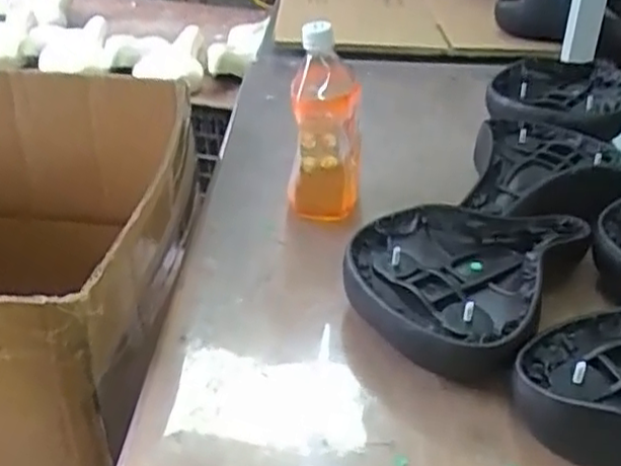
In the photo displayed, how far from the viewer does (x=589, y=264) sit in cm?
65.0

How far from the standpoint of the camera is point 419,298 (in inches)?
22.81

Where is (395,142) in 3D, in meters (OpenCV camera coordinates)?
(0.135, -0.144, 1.124)

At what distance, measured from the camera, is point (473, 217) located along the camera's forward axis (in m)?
0.63

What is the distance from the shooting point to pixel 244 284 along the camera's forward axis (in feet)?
2.18

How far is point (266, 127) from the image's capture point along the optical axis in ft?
3.03

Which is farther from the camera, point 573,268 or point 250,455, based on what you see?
point 573,268

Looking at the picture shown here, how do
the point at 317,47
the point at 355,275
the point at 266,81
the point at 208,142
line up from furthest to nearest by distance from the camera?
the point at 208,142, the point at 266,81, the point at 317,47, the point at 355,275

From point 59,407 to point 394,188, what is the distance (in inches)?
29.74

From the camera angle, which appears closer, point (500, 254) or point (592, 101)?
point (500, 254)

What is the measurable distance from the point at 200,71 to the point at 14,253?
2.281 feet

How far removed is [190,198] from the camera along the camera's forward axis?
0.85 m

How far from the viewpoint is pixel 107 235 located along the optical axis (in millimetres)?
987

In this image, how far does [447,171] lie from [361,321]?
2.032 feet

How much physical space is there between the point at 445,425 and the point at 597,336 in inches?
5.31

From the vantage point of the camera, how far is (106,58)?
1.64 meters

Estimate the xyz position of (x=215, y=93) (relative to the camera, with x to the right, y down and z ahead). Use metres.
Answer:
(-0.203, -0.297, 1.515)

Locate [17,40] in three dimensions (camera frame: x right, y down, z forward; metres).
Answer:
(-0.698, -0.460, 1.700)

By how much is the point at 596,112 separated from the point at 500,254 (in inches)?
13.00

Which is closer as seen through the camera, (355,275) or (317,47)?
(355,275)

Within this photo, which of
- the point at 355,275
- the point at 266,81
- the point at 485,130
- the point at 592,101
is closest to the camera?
the point at 355,275

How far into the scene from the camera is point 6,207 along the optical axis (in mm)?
1008

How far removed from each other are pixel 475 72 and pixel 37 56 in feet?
3.75
